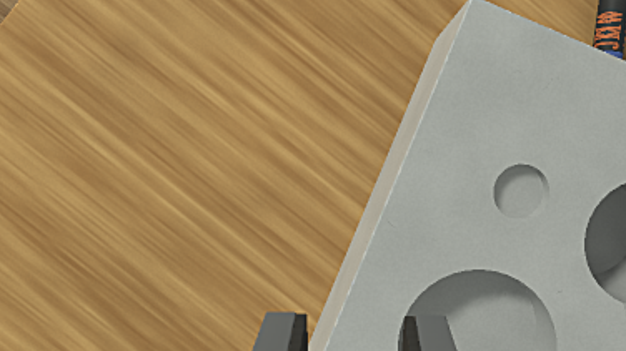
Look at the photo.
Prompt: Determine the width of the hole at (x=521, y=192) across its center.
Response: around 16 mm

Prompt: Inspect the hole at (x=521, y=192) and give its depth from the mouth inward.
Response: around 4 mm

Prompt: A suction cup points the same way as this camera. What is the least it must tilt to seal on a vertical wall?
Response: around 85 deg

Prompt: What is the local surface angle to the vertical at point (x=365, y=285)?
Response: around 90 deg

